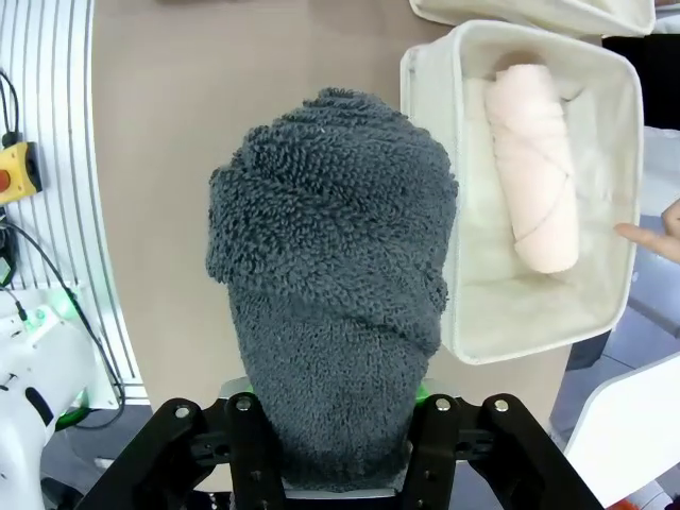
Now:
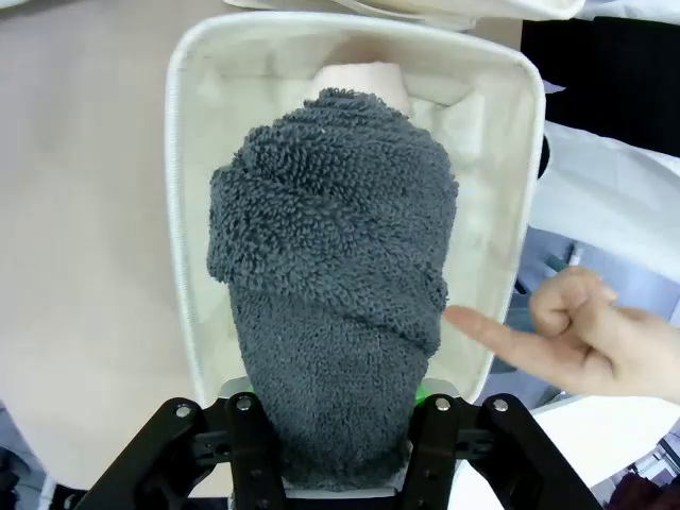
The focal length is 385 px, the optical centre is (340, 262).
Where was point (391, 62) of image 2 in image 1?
[542, 64]
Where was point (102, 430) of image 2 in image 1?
hidden
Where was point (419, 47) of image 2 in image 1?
[570, 55]
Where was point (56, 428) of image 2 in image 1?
hidden
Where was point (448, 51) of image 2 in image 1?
[585, 58]
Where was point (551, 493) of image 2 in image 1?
on the gripper
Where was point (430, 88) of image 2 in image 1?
[559, 87]
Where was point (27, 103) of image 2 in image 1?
[240, 80]
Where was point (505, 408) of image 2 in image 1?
on the gripper
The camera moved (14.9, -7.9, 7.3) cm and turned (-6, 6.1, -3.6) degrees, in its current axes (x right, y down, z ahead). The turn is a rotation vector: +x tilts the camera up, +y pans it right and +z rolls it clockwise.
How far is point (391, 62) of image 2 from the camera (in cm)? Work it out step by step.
Same point in image 1: (542, 64)
Lens distortion: too large to triangulate
Depth ≈ 23.9 cm
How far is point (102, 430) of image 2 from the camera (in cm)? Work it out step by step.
Same point in image 1: hidden, so can't triangulate
Depth ≈ 38.1 cm
